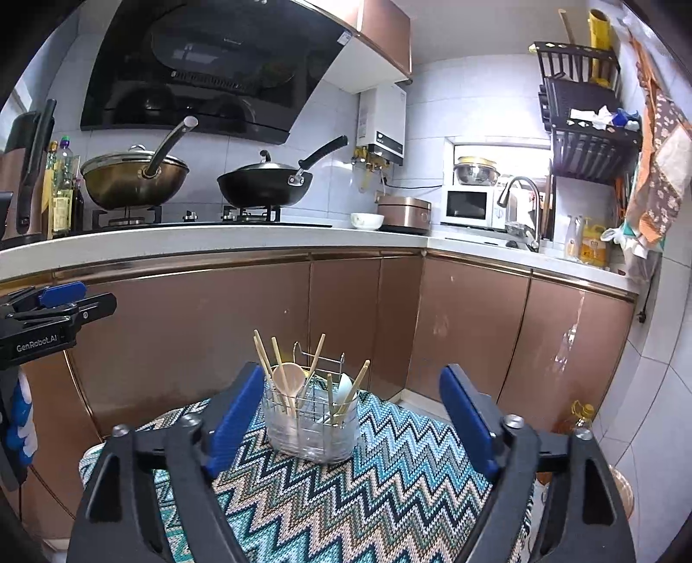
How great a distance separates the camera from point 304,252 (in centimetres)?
61.1

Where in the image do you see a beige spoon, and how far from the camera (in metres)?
(288, 381), 0.379 metres

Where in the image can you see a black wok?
[264, 184]

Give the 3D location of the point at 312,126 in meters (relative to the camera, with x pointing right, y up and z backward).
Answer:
(-0.205, 0.862, -1.162)

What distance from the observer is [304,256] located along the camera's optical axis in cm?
61.4

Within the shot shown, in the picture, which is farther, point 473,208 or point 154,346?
point 473,208

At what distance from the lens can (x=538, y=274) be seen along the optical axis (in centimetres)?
77.5

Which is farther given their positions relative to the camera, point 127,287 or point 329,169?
point 329,169

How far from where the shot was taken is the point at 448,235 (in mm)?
1518

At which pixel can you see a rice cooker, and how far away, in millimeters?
(404, 212), 1403 millimeters

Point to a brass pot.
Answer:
(133, 177)

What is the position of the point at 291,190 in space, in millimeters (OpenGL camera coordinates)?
(-181, 313, -743)

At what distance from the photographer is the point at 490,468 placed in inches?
2.37

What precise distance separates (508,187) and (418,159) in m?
0.742

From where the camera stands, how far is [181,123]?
0.302m

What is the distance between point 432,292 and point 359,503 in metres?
0.908

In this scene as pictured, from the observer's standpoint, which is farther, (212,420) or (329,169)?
(329,169)

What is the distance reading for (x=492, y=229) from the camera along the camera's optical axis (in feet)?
4.299

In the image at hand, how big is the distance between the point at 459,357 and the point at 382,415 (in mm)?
666

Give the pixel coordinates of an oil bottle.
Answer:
(580, 415)

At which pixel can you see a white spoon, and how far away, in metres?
(346, 387), 0.367 metres

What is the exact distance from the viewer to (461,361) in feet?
3.355

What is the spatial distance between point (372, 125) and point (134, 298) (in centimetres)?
142.9
